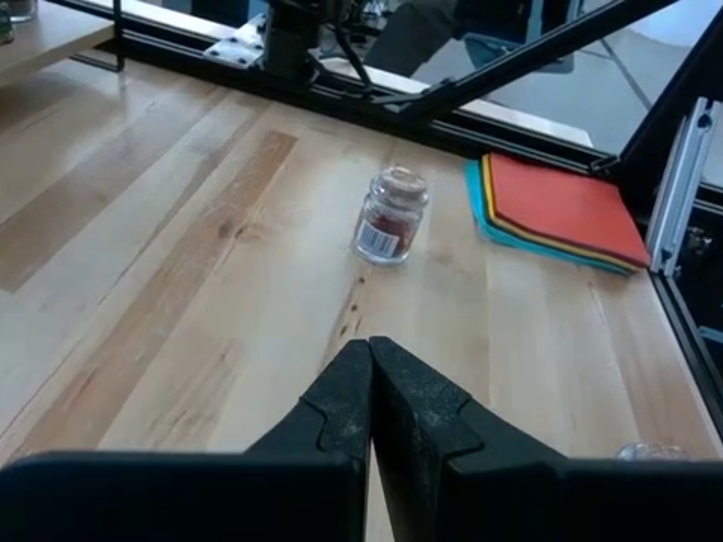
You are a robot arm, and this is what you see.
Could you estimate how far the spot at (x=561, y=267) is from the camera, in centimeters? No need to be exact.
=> roughly 40 centimeters
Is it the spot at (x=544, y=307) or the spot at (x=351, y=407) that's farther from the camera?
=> the spot at (x=544, y=307)
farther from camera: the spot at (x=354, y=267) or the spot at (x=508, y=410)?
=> the spot at (x=354, y=267)
